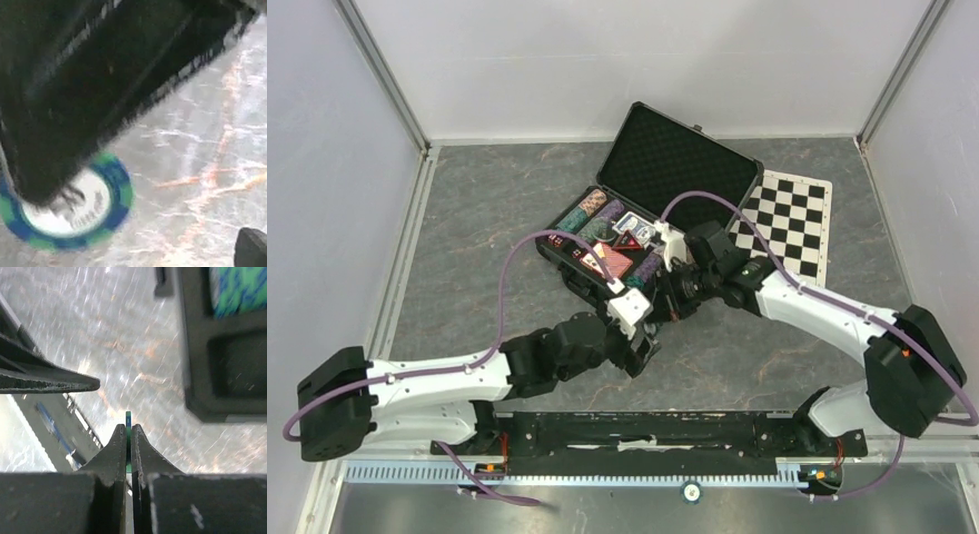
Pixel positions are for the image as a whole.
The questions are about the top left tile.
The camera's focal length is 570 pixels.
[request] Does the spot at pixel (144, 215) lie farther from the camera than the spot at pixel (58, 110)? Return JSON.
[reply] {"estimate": true}
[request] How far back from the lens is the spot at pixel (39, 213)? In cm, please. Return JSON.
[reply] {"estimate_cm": 15.0}
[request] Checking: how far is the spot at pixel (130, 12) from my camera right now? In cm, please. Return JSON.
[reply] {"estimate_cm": 11.7}
